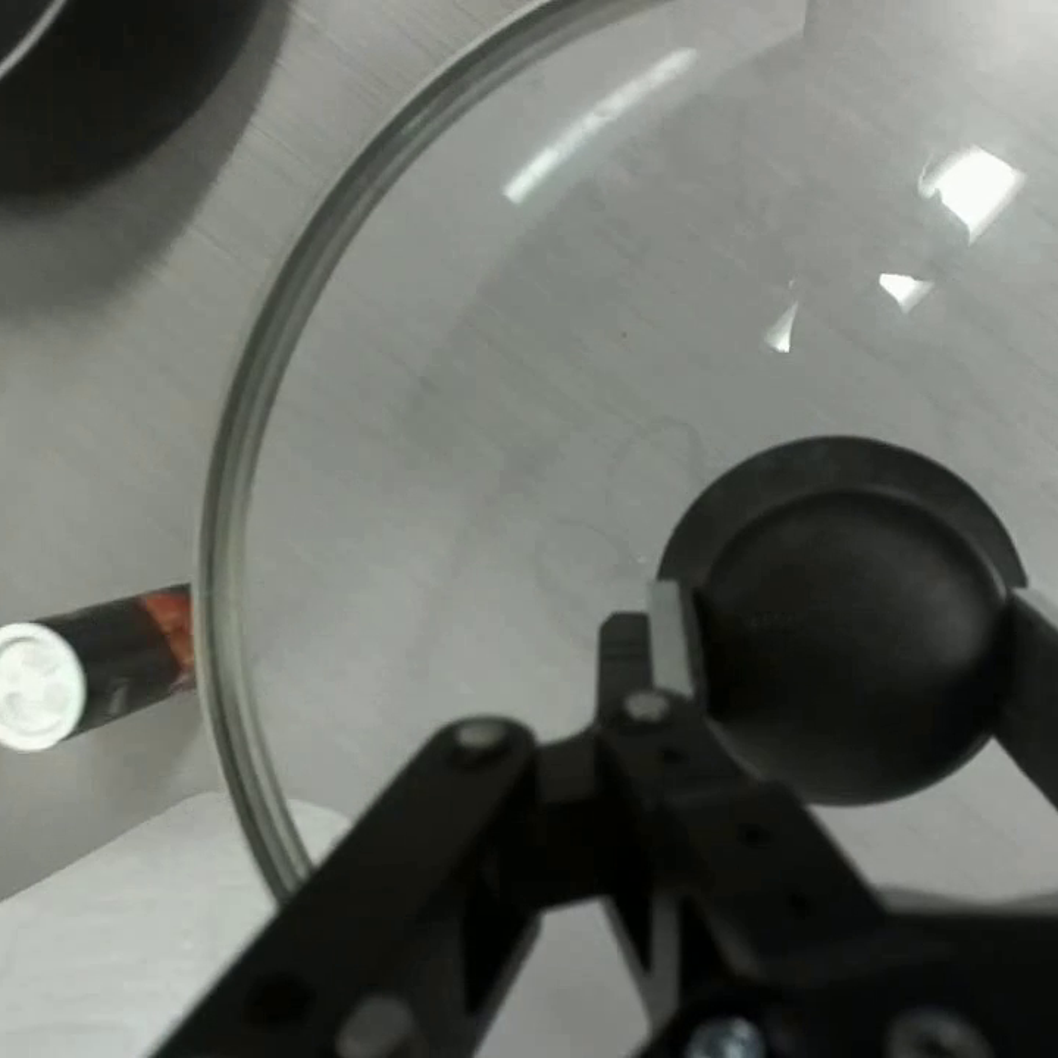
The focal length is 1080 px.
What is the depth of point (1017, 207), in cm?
35.6
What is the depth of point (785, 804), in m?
0.101
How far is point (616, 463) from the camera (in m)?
0.392
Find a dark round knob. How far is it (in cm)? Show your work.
Location: (839, 548)
Endpoints: (795, 443), (918, 787)
Span in pixels = sqrt((918 - 795)^2 + (787 - 443)^2) = 365 px
Real span ≈ 5.5 cm
Depth = focal length * real span / span in pixels = 1080 * 5.5 / 365 = 16.3 cm
